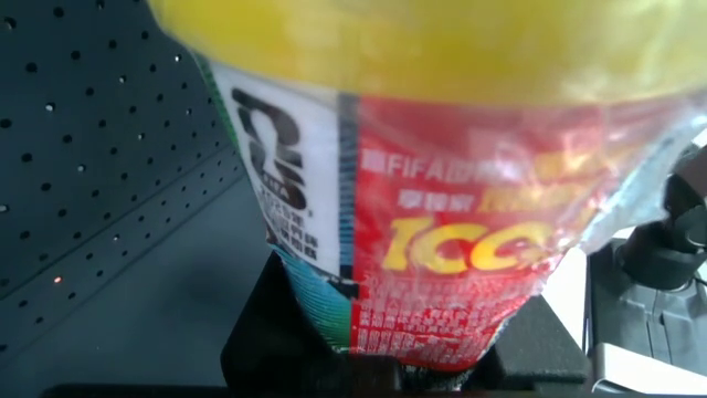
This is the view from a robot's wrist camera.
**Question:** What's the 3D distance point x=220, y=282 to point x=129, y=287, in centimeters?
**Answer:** 7.3

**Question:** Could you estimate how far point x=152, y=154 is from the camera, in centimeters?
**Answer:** 29.9

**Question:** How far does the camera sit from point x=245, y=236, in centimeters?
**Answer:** 37.6

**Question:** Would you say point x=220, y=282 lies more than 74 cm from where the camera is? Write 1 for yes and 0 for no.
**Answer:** 0

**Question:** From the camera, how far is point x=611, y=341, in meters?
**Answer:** 0.468

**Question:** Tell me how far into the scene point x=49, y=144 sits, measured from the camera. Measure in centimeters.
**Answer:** 22.0

